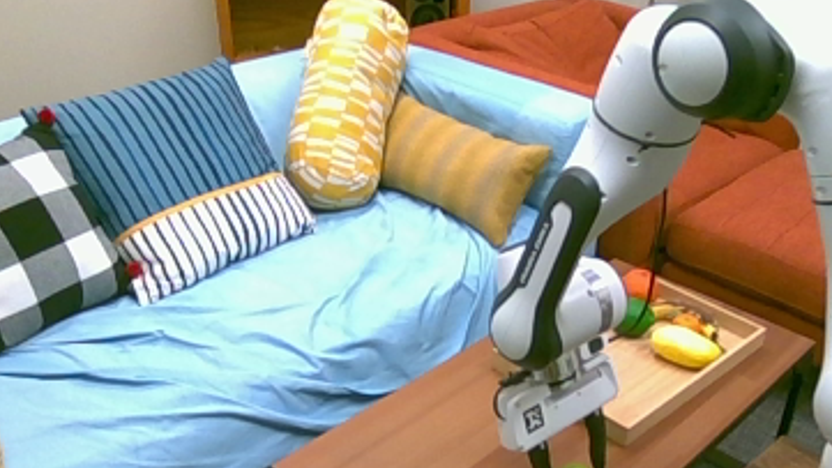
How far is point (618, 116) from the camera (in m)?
0.91
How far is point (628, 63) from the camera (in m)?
0.88
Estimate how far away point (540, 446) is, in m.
1.21
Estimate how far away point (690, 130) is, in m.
0.91
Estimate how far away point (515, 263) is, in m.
1.15
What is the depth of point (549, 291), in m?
1.00
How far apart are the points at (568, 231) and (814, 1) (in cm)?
31.2
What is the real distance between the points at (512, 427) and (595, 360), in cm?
15.9
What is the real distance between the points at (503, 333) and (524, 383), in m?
0.15
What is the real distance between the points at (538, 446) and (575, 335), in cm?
20.2
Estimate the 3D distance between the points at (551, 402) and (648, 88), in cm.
46.0
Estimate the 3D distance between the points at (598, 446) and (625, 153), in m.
0.48
